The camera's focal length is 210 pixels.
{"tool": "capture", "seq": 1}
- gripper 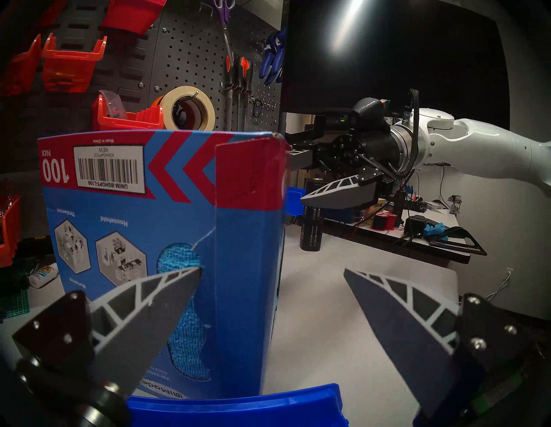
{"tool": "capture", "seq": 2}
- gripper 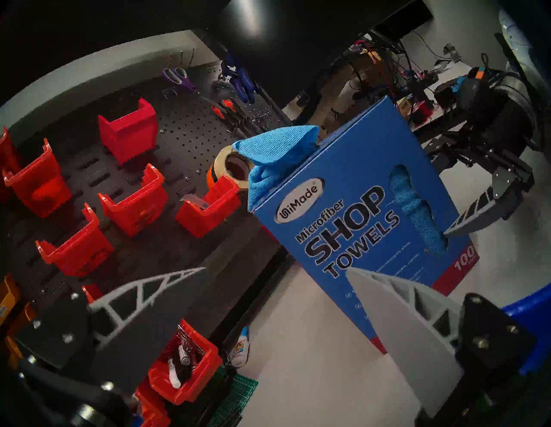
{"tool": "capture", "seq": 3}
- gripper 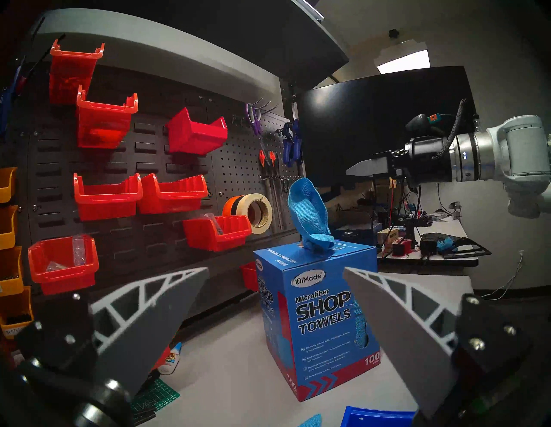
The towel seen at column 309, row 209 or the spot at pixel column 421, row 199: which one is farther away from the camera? spot at pixel column 421, row 199
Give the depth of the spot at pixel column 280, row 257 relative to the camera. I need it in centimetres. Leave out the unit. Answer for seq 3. 37.6
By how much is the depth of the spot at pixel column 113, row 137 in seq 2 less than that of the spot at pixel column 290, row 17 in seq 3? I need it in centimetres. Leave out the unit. 17.2
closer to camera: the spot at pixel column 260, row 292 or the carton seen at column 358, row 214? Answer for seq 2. carton seen at column 358, row 214
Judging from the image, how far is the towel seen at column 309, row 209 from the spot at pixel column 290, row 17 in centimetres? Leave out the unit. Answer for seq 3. 62.6
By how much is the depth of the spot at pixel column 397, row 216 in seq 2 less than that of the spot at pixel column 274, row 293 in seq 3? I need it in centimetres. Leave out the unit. 13.4
